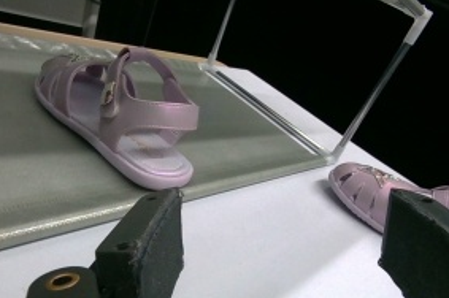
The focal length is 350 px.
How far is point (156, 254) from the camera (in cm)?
7.9
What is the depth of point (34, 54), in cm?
33.9
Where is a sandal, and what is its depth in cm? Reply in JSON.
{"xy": [134, 127], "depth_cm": 22.3}
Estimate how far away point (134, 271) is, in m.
0.068
